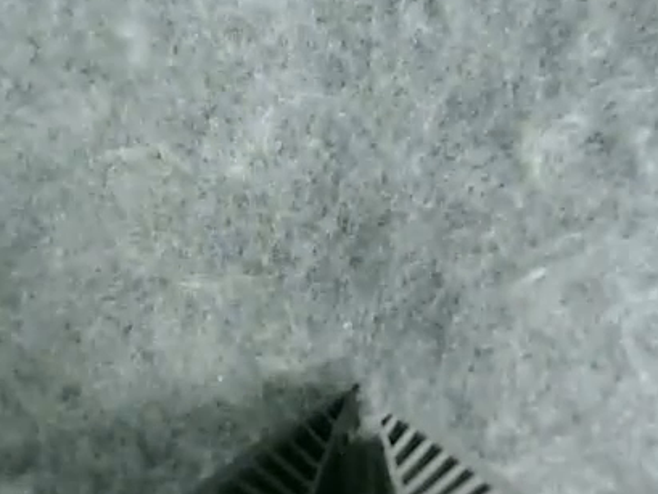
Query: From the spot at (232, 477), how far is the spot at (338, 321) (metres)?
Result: 0.038 metres
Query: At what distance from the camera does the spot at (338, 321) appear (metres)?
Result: 0.134 metres
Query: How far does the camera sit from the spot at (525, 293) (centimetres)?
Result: 12.9 centimetres
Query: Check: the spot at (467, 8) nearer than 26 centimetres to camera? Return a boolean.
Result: True
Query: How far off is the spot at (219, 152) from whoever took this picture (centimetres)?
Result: 14.4 centimetres
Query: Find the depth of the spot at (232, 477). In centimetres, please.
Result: 10.6 centimetres
